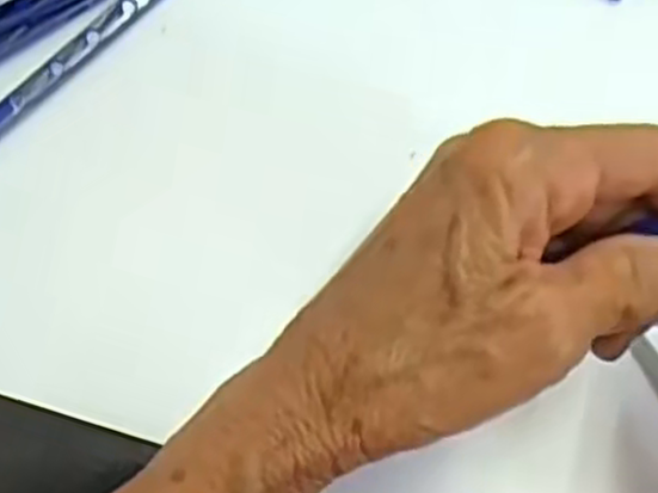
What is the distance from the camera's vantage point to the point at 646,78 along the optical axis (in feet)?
1.037

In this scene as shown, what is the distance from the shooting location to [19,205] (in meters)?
0.275

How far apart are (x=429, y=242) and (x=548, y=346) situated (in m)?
0.032

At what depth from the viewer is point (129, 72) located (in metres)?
0.290

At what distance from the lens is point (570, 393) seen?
285 mm

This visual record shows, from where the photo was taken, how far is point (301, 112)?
30.2cm

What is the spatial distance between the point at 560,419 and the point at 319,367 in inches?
4.39

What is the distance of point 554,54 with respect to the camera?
0.313 m

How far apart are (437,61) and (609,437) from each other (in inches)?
5.09

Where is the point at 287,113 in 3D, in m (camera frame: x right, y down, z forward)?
(-0.014, -0.044, 0.301)

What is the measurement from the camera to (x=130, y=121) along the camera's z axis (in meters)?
0.290

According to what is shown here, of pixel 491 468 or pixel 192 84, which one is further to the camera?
pixel 192 84

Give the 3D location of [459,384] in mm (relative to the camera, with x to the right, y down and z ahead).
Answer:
(26, 29, 193)

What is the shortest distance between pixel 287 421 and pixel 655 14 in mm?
205

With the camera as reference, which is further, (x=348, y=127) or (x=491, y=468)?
(x=348, y=127)

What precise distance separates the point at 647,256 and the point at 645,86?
0.384ft

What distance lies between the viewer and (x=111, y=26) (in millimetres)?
288

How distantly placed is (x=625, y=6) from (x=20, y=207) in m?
0.211

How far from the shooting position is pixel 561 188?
0.200 meters

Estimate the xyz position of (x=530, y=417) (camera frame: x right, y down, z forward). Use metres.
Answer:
(0.059, 0.051, 0.279)
